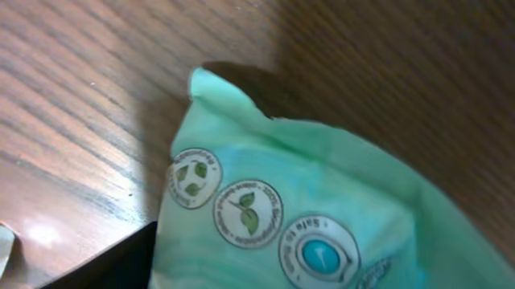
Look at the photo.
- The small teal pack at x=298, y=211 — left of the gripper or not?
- no
